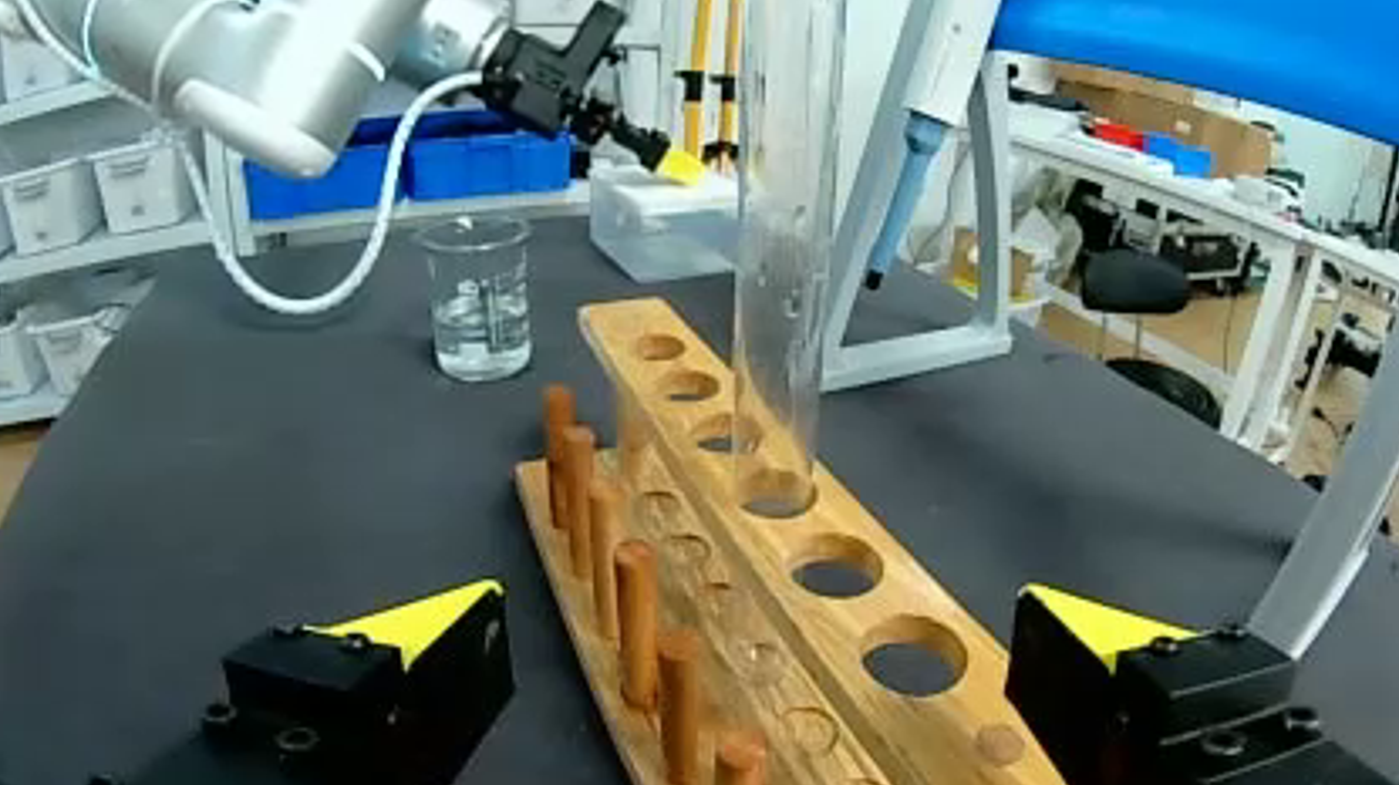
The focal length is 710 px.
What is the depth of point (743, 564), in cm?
15.8
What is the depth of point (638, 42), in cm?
171.5
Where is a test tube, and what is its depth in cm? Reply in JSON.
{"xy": [800, 5], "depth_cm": 13.0}
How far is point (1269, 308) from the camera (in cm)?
143.9
